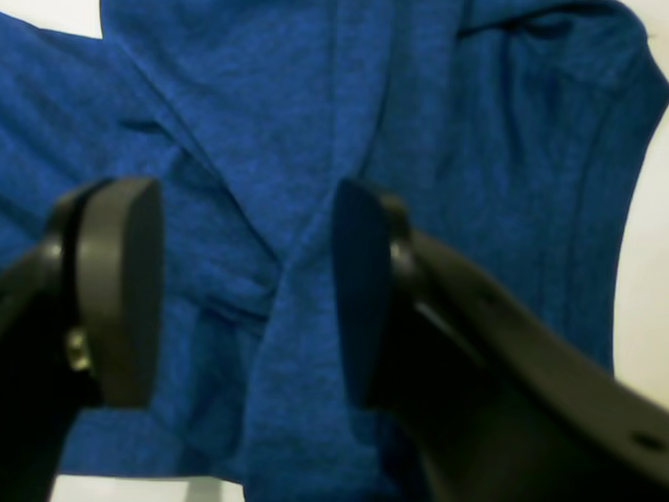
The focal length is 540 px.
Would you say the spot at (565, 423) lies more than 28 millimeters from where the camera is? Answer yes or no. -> Yes.
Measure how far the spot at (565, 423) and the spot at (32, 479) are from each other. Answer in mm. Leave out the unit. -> 71
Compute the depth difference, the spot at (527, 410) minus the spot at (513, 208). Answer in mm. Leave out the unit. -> -137
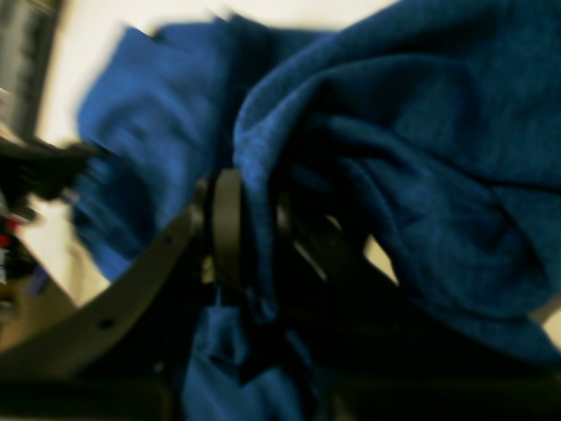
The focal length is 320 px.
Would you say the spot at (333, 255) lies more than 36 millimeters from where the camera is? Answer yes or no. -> Yes.
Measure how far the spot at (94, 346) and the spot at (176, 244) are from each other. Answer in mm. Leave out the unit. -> 33
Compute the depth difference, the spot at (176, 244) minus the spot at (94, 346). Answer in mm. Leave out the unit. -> 30
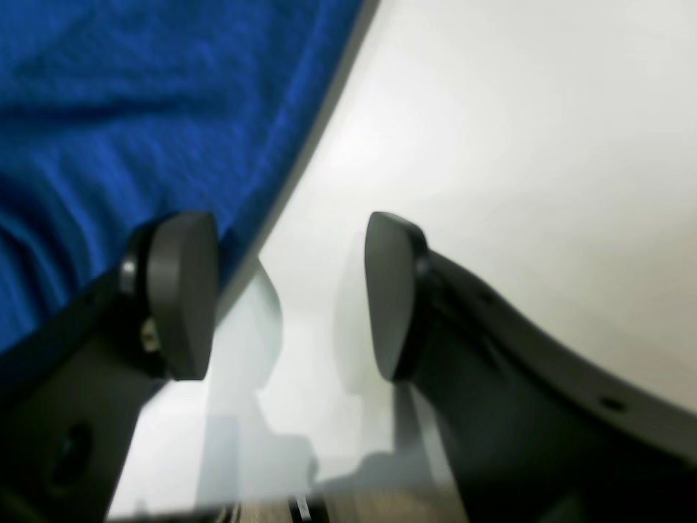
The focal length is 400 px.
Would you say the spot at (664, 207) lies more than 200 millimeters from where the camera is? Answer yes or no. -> No.
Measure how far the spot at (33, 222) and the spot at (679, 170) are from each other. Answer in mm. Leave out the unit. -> 208
